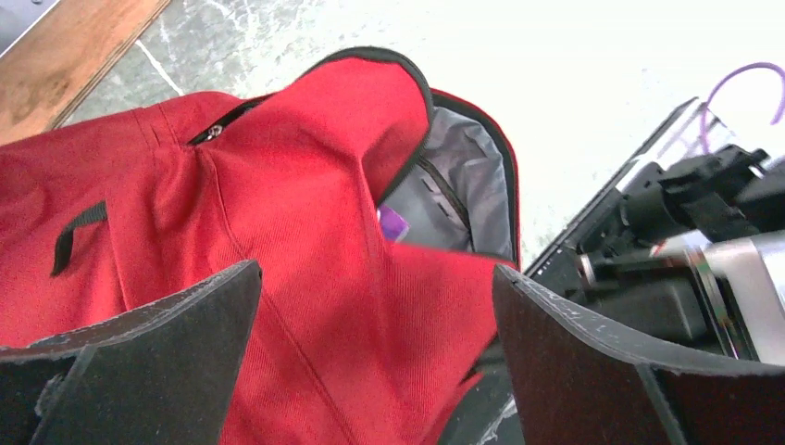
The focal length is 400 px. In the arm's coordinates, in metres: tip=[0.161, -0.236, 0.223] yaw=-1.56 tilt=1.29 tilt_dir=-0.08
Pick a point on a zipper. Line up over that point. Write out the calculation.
Zipper: at (445, 185)
Where the gripper would land: (335, 307)
Gap right in the image ≈ 0.124 m
Gap up in the image ≈ 0.149 m
Image right, in the arm's axes = (cos(yaw), sin(yaw)) = (cos(-1.56), sin(-1.56)) = (0.011, -1.000)
Image up, in the arm's axes = (-sin(yaw), cos(yaw)) = (1.000, 0.011)
Move = gap right · image right + gap up · image up = 0.124 · (0.011, -1.000) + 0.149 · (1.000, 0.011) = (0.150, -0.122) m
New position = tip + move = (0.161, -0.236) + (0.150, -0.122) = (0.311, -0.358) m
Length of the move = √(0.150² + (-0.122)²) = 0.193 m
Already lined up (within 0.02 m)? 0.193 ≥ 0.02, so no
